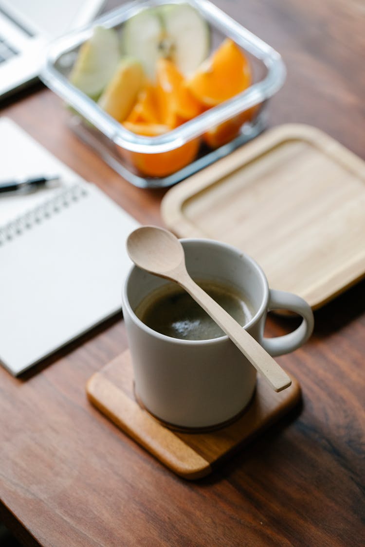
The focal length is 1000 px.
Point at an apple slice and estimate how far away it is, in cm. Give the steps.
Position in the image: (96, 61)
Edges: (83, 92), (110, 28)
Apparent size = sqrt((110 - 83)^2 + (92 - 28)^2) = 69 px
Actual size ≈ 5.6 cm
Depth = focal length * actual size / apparent size = 1000 * 5.6 / 69 = 81.2 cm
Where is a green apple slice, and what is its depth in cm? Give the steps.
Position in the image: (167, 36)
Edges: (122, 36), (209, 38)
Apparent size = sqrt((209 - 122)^2 + (38 - 36)^2) = 87 px
Actual size ≈ 7.2 cm
Depth = focal length * actual size / apparent size = 1000 * 7.2 / 87 = 82.8 cm
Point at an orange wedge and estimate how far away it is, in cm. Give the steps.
Position in the image: (160, 158)
Edges: (118, 147), (192, 160)
Apparent size = sqrt((192 - 118)^2 + (160 - 147)^2) = 75 px
Actual size ≈ 5.8 cm
Depth = focal length * actual size / apparent size = 1000 * 5.8 / 75 = 77.3 cm
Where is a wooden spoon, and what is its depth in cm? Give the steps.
Position in the image: (173, 268)
Edges: (135, 231), (288, 386)
Apparent size = sqrt((288 - 135)^2 + (386 - 231)^2) = 218 px
Actual size ≈ 12.8 cm
Depth = focal length * actual size / apparent size = 1000 * 12.8 / 218 = 58.7 cm
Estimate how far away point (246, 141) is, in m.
0.811
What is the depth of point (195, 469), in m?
0.601
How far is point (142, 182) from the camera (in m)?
0.782
